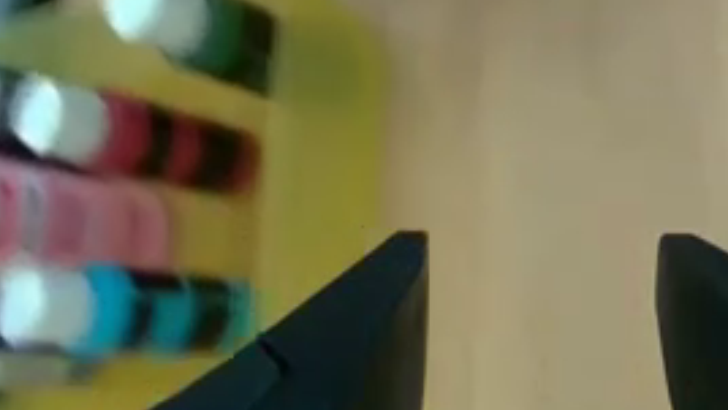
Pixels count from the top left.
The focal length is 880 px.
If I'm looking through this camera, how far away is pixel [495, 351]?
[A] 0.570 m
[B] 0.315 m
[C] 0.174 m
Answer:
[B] 0.315 m
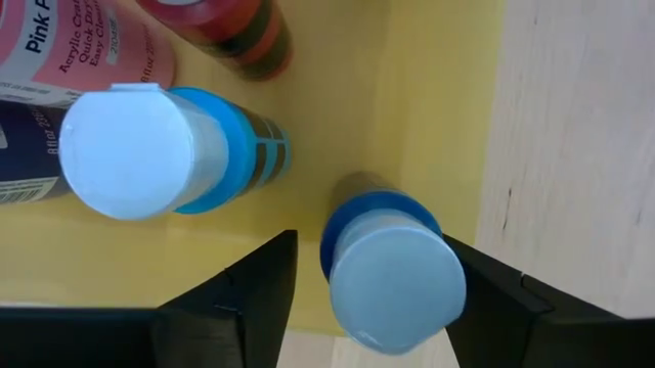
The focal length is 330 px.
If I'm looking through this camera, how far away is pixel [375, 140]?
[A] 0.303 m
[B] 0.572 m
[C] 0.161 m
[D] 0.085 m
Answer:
[C] 0.161 m
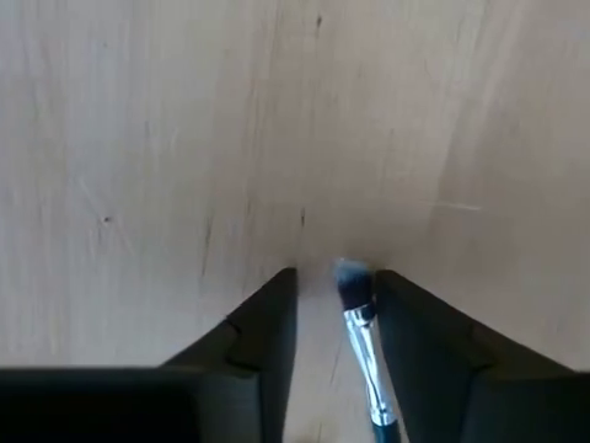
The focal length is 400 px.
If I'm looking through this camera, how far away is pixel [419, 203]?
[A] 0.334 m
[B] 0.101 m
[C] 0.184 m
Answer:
[B] 0.101 m
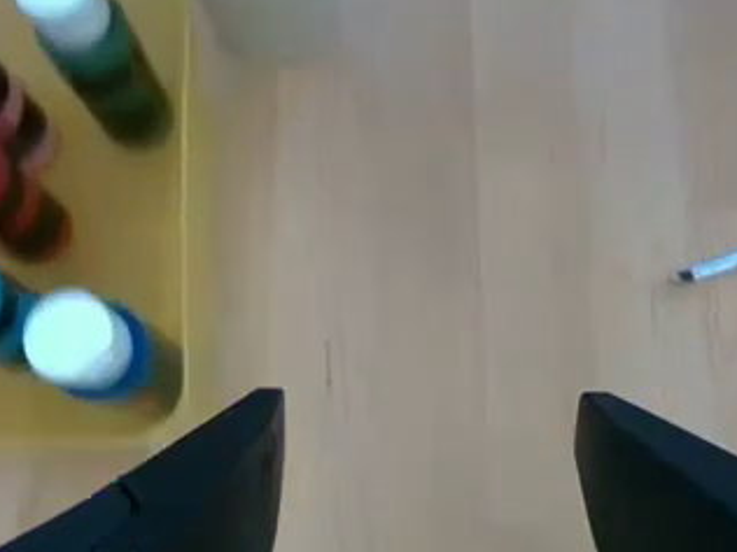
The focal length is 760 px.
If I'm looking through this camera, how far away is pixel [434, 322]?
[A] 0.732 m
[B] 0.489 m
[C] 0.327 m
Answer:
[C] 0.327 m
